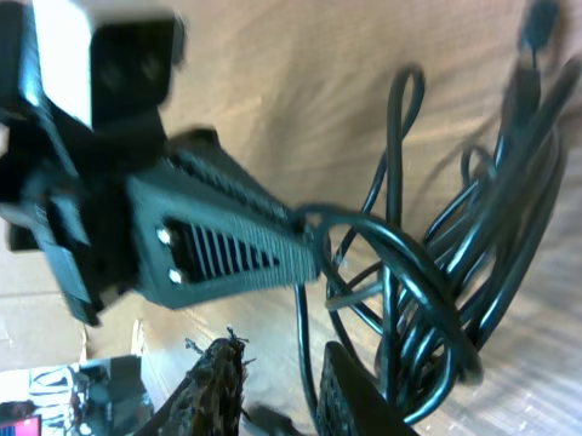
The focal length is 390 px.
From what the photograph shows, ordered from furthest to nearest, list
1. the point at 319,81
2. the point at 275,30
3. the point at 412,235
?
the point at 275,30 → the point at 319,81 → the point at 412,235

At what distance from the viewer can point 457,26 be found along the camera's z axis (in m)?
0.209

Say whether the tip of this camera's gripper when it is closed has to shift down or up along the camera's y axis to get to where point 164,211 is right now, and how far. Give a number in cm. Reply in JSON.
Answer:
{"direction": "up", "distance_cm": 3.7}

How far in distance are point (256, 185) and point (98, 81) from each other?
0.068 metres

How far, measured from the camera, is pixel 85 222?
143 mm

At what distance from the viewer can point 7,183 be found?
7.61 inches

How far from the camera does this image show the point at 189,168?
0.542ft

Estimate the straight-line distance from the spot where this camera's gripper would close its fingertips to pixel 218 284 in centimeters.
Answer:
7.1

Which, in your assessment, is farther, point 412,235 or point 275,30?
point 275,30

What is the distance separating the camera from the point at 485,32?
197 millimetres

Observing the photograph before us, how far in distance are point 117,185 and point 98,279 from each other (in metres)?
0.040

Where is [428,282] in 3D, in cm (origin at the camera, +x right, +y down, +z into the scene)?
(3.7, 1.8, 10.7)

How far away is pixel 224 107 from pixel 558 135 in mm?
361

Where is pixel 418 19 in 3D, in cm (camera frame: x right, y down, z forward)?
(7.5, -11.7, 23.0)

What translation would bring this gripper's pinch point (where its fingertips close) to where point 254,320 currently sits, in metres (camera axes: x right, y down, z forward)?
(-0.036, 0.070, 0.306)

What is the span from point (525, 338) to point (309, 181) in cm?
18.7

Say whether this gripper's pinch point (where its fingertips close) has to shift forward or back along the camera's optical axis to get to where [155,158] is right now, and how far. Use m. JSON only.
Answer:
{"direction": "forward", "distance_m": 0.066}

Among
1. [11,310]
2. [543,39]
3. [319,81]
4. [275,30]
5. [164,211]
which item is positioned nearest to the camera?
[164,211]

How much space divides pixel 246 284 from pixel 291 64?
24.6 centimetres

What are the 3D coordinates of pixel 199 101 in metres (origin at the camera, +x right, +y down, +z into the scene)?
(-0.124, -0.158, 0.528)

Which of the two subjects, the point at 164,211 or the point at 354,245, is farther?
the point at 354,245

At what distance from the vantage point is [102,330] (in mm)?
792

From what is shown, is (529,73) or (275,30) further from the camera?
(275,30)

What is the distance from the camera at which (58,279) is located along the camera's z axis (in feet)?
0.516

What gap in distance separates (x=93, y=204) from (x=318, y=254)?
0.085 m

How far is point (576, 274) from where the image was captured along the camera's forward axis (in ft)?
0.538

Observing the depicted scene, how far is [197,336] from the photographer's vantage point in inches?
21.11
